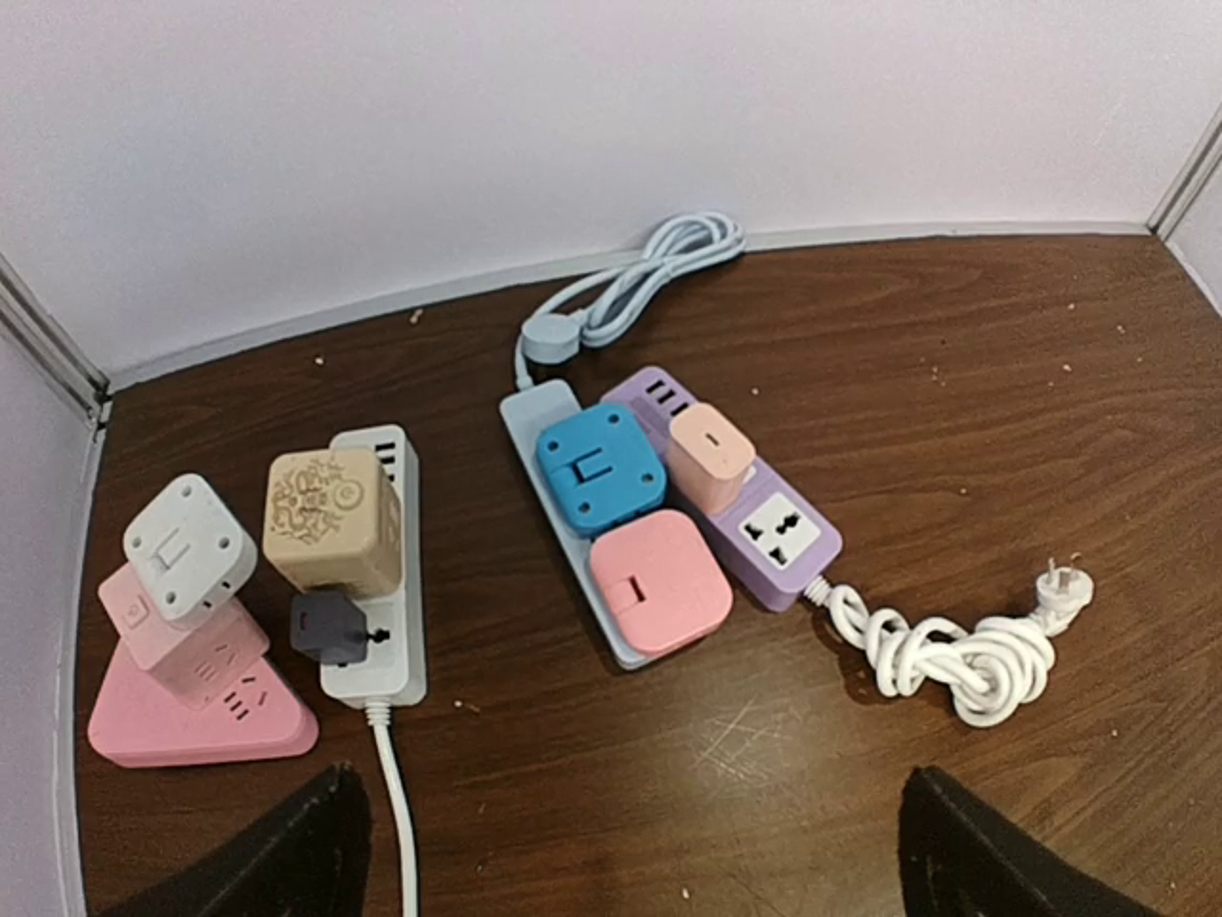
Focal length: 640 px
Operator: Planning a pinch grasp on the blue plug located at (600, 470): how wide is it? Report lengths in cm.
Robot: 5.9
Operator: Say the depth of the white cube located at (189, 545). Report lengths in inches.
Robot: 9.6
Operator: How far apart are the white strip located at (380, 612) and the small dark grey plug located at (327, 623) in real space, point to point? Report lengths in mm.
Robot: 39
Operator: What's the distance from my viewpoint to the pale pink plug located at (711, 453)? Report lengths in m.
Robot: 0.309
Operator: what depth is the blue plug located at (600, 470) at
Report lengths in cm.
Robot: 33.4
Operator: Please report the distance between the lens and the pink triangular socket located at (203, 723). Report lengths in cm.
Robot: 26.6
